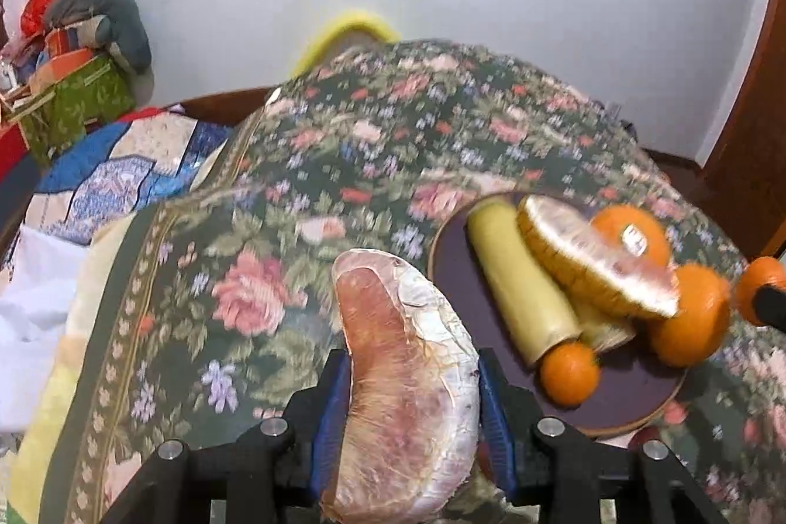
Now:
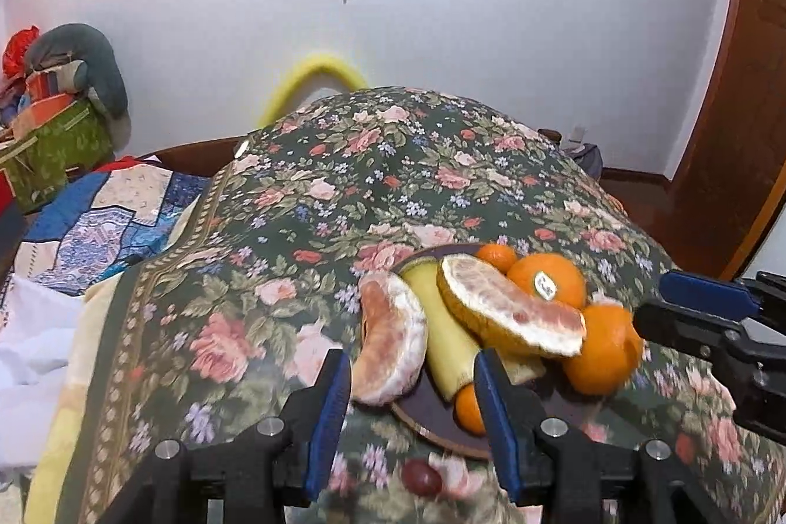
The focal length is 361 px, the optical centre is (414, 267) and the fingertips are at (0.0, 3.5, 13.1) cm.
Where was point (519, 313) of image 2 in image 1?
[617, 264]
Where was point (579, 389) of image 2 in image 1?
[667, 359]
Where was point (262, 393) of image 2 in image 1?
[302, 350]
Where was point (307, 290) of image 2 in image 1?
[358, 229]
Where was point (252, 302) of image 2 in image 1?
[291, 240]
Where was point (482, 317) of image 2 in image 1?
[578, 266]
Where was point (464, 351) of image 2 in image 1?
[555, 303]
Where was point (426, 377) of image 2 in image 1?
[502, 338]
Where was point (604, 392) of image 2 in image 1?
[690, 363]
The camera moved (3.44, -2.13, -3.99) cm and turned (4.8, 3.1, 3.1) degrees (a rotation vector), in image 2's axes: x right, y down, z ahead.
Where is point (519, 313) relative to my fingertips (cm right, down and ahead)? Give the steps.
Match in image 1: (617, 264)
Lens distortion: too large to triangulate
Estimated depth ≈ 21.5 cm
Right of the camera ≈ 6.5 cm
Down from the camera ≈ 2.9 cm
From the fingertips = (right, down, depth) - fingertips = (6.5, 2.9, 21.5) - (0.0, 3.5, 13.1) = (6.5, -0.6, 8.4) cm
Between the fingers? no
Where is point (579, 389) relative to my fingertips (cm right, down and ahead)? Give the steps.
Match in image 1: (667, 359)
Lens distortion: too large to triangulate
Estimated depth ≈ 21.9 cm
Right of the camera ≈ 11.4 cm
Down from the camera ≈ 8.4 cm
From the fingertips = (right, down, depth) - fingertips = (11.4, 8.4, 21.9) - (0.0, 3.5, 13.1) = (11.4, 4.9, 8.8) cm
Between the fingers? no
